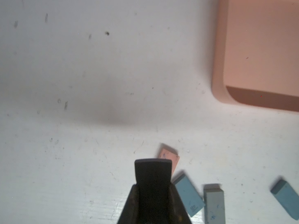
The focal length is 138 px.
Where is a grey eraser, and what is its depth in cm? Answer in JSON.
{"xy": [214, 206], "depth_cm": 18.0}
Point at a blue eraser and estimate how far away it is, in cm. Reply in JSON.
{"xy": [188, 194], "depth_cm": 17.8}
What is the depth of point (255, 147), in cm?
20.0
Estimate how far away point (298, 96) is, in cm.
20.8
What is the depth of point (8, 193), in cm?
17.1
